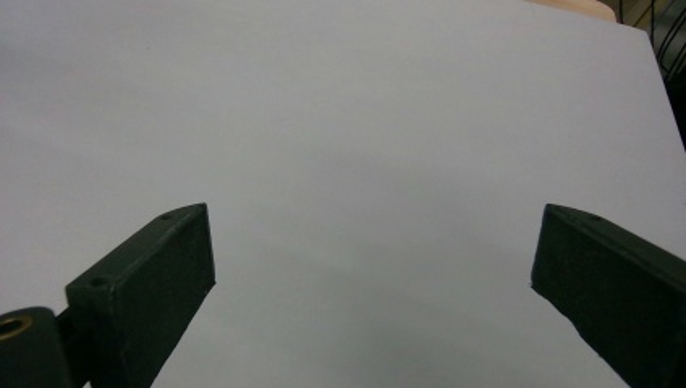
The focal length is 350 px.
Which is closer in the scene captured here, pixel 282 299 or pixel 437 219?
pixel 282 299

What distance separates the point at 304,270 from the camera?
15.3 cm

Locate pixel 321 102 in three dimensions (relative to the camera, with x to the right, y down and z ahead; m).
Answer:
(-0.013, -0.058, 0.220)

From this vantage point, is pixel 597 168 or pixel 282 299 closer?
pixel 282 299

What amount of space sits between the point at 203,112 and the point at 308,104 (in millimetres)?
63

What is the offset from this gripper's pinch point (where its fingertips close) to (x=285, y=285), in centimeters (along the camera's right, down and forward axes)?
(-3.3, 3.0, 3.6)

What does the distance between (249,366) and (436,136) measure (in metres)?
0.156

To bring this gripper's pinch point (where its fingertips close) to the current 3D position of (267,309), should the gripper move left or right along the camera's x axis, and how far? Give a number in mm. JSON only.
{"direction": "left", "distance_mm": 39}

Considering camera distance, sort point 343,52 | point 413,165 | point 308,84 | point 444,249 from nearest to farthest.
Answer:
point 444,249, point 413,165, point 308,84, point 343,52

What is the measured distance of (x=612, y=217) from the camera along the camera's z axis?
0.602 ft

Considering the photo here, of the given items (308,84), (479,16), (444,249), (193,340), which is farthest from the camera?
(479,16)

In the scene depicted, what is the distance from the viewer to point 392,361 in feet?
0.440

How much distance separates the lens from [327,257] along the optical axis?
0.518ft

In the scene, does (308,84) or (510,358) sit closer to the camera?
(510,358)

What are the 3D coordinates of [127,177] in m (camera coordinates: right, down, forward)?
(-0.108, -0.009, 0.176)

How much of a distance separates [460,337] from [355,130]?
0.123 metres

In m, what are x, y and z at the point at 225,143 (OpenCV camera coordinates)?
(-0.064, -0.029, 0.194)

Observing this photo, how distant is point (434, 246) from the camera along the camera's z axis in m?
0.165

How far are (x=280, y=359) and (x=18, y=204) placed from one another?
14.3cm

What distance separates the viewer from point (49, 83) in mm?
212

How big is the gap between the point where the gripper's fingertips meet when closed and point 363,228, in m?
0.056

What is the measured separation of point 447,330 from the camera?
0.143 meters

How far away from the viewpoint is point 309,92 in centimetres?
22.4

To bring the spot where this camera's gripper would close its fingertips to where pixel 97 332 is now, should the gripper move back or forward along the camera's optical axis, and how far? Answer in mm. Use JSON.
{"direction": "back", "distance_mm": 63}

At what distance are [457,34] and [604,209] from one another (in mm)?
174

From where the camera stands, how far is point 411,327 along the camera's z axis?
142 mm

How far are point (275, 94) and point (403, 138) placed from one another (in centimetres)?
8.5
